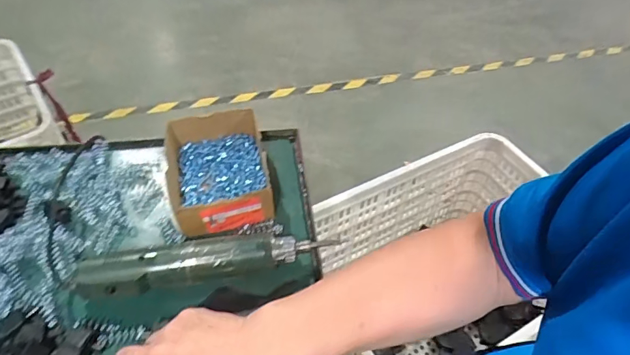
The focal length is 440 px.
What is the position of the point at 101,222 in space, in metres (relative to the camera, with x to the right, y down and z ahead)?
(-0.234, 0.049, 0.484)

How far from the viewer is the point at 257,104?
1.837 metres

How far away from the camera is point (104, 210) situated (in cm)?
49.5

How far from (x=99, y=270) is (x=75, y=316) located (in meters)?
0.053

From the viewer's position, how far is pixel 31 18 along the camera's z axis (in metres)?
1.839

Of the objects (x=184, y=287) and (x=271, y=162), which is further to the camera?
(x=271, y=162)

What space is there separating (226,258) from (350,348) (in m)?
0.157

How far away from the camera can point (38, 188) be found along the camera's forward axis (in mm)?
512

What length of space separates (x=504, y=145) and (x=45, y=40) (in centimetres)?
189.4

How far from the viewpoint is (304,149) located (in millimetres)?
1690

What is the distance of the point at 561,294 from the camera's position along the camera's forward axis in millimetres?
310

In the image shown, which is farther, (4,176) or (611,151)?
(4,176)

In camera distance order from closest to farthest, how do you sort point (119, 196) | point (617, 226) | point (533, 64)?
point (617, 226) < point (119, 196) < point (533, 64)

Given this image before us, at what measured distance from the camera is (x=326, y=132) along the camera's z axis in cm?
187.3

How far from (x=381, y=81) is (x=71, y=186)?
191.2cm

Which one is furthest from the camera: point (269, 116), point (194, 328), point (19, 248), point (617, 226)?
point (269, 116)

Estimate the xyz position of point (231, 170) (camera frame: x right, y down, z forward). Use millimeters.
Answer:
(-101, -8, 536)

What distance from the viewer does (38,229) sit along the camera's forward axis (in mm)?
470

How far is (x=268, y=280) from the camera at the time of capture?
0.439m

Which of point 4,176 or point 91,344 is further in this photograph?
point 4,176

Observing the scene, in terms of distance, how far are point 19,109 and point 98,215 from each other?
112.3cm

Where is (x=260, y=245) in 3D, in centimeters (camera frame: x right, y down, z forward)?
(-5.4, 6.7, 43.6)

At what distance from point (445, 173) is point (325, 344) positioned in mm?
970
